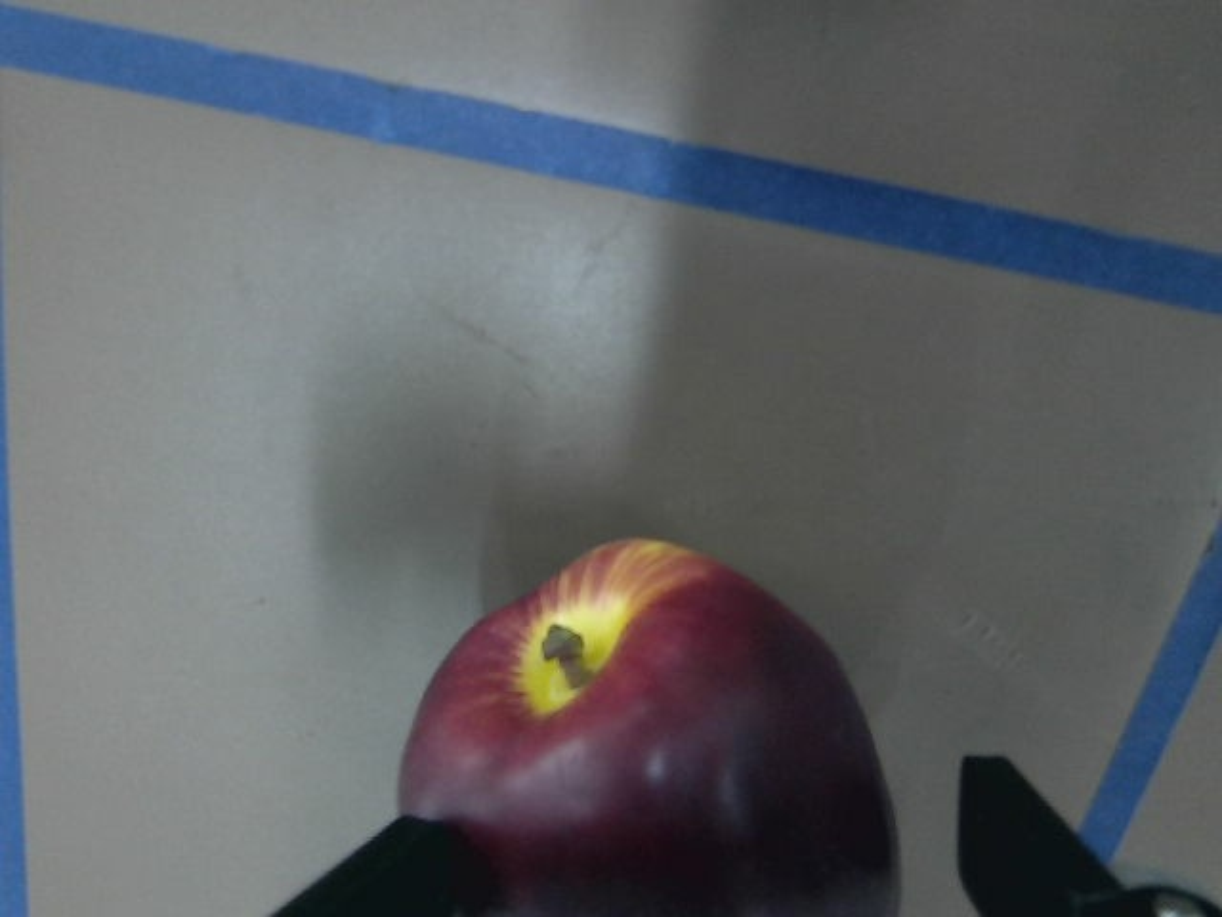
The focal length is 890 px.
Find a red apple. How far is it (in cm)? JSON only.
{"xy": [642, 744], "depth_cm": 12.2}
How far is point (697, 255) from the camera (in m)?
0.15
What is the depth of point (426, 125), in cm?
14.9
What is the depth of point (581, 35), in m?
0.14
